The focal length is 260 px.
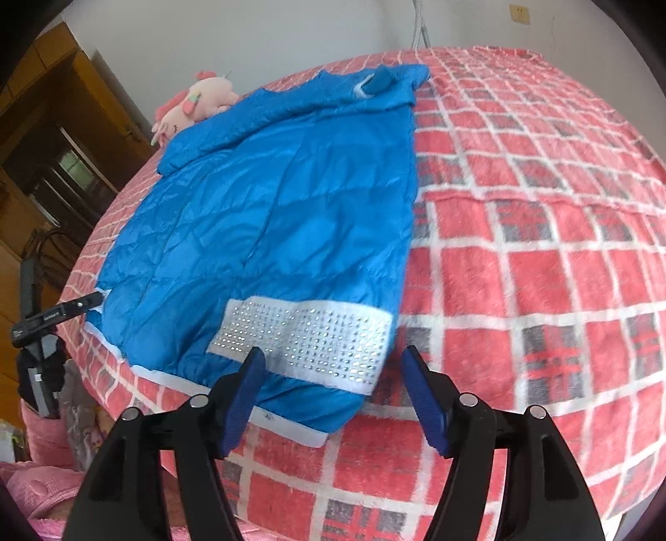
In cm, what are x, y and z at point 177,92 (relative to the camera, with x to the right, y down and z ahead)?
(-98.3, -121.3, 105.0)

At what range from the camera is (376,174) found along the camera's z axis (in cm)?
16.7

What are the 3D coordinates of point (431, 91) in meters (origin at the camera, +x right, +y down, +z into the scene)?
(0.145, -0.281, 0.274)

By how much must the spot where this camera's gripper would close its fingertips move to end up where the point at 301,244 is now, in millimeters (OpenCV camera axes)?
(-20, -61, 26)

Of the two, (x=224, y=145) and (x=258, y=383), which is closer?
(x=258, y=383)

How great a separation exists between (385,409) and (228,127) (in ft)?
1.321

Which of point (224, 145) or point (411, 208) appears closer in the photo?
point (411, 208)

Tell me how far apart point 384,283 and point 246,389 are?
81 mm

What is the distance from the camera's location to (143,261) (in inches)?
8.84

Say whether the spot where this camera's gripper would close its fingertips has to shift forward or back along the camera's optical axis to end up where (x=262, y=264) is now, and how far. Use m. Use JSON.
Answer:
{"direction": "forward", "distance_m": 0.031}

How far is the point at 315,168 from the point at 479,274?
0.144m

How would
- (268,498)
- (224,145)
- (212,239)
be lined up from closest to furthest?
(268,498)
(212,239)
(224,145)

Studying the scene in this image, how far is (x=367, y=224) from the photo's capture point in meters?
0.143

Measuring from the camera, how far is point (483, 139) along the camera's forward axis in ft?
0.624

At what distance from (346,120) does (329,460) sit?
290 mm

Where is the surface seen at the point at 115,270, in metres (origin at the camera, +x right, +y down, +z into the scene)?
(-0.312, -0.019, 0.269)

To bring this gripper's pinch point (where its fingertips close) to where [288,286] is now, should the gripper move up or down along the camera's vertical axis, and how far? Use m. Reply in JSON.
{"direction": "up", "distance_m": 0.035}

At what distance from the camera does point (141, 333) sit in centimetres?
16.3

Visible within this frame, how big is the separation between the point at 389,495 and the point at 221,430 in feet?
0.289

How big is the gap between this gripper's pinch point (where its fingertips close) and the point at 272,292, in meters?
0.050

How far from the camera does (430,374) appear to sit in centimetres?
9.0

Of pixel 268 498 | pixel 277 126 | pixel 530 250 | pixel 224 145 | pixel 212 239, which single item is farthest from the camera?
pixel 224 145

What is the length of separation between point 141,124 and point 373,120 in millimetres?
2086

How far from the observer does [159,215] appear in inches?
10.67

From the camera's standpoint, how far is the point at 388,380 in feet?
0.402

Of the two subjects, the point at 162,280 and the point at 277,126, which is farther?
the point at 277,126

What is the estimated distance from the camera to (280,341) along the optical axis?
0.408ft
